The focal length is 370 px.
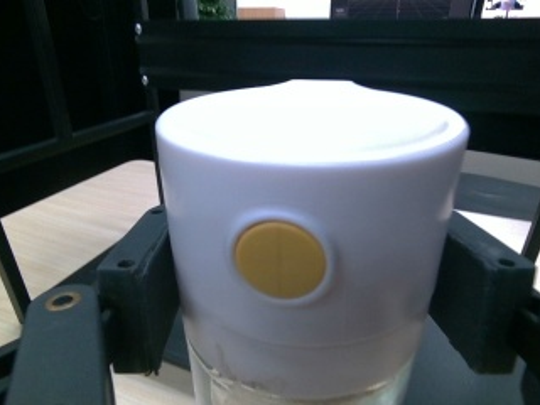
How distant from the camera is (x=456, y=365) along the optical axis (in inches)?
11.64

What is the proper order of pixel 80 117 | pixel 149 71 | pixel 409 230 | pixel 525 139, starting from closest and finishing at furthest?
1. pixel 409 230
2. pixel 149 71
3. pixel 525 139
4. pixel 80 117

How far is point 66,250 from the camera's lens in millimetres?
474

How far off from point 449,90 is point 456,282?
0.741 ft

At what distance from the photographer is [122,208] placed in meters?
0.583

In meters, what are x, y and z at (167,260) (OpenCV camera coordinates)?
(-0.023, 0.013, 0.081)

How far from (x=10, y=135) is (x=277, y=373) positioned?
1600mm

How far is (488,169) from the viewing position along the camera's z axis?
1361mm

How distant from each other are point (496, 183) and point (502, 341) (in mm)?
1296

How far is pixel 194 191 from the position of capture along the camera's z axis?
62 mm

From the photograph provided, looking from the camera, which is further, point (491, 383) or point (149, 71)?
point (149, 71)

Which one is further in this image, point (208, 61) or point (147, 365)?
point (208, 61)

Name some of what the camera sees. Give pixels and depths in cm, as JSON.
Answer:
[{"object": "round yellow button", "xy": [282, 259], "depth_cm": 5.9}]

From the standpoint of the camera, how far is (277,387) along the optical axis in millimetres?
72

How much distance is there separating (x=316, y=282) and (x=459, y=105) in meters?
0.254

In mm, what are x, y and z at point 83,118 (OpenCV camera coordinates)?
(-807, -362, 1570)

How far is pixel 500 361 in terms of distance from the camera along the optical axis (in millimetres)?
73

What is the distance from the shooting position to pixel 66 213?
56.7cm
